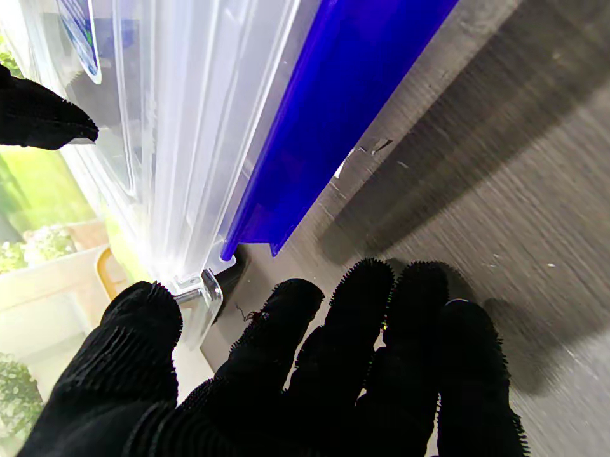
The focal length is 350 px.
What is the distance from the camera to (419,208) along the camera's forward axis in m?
0.12

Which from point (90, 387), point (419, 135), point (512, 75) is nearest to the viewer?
point (90, 387)

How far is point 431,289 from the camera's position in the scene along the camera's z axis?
117 millimetres

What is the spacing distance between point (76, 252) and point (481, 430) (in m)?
0.51

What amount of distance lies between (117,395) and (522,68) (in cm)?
11.5

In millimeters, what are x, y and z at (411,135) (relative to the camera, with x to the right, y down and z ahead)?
(32, -28, 112)

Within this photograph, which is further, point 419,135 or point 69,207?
point 69,207

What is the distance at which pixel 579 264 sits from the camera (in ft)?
0.30

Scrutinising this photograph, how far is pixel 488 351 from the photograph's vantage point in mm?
99

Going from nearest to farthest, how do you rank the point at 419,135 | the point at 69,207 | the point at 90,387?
the point at 90,387
the point at 419,135
the point at 69,207

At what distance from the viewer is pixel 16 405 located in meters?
0.33

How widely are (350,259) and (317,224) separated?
22 millimetres

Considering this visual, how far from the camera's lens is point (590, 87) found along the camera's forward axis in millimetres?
79

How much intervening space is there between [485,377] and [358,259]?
67 mm

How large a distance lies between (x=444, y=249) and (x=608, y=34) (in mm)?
65

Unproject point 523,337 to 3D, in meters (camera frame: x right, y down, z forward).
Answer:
(0.066, 0.033, 0.111)

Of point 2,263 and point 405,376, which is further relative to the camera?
point 2,263

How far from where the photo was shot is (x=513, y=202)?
98mm

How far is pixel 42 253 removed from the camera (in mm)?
422

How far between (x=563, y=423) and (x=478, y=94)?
0.10m

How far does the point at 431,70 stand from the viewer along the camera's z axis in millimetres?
100

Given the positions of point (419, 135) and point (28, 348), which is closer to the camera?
point (419, 135)

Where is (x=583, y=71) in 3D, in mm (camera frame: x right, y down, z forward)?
(57, -32, 79)
